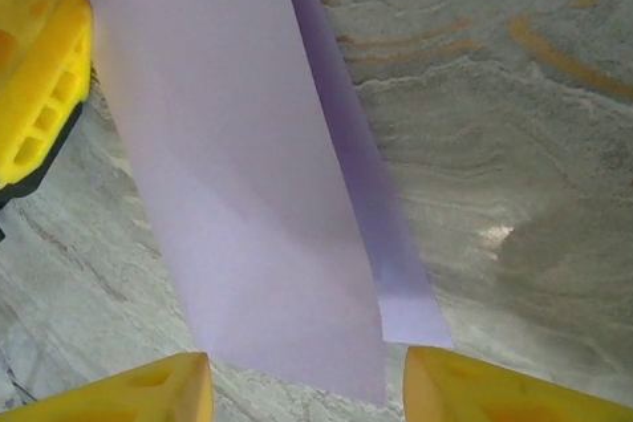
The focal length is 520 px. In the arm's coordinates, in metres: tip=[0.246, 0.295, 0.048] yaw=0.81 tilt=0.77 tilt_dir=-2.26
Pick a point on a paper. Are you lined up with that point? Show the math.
Paper: pixel (206, 64)
Spot straight below the gripper: (410, 287)
Gap right in the image ~ -0.061 m
Gap up in the image ~ 0.040 m
Image right, in the arm's axes = (cos(yaw), sin(yaw)) = (cos(0.81), sin(0.81)) = (0.689, 0.724)
Image up, in the arm's axes = (-sin(yaw), cos(yaw)) = (-0.724, 0.689)
Move = gap right * image right + gap up * image up = -0.061 * (0.689, 0.724) + 0.040 * (-0.724, 0.689) = (-0.071, -0.017) m
New position = tip + move = (0.246, 0.295) + (-0.071, -0.017) = (0.175, 0.278) m
Distance to move = sqrt((-0.071)**2 + (-0.017)**2) = 0.073 m
Lined up (within 0.02 m)? 0.073 >= 0.02, so no
